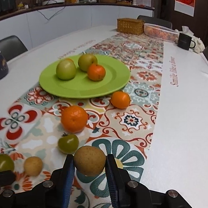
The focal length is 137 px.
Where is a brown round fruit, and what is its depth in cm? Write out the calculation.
Location: (89, 161)
Edges: (73, 159), (105, 163)
Span in the image = √((105 − 73)² + (163 − 159)²) = 32 px
Physical span ≈ 2.5 cm
Distance from the camera = focal length × physical span / span in the image = 137 × 2.5 / 32 = 10.7 cm
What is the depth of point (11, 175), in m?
0.117
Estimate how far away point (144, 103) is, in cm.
25.8
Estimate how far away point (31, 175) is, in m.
0.155
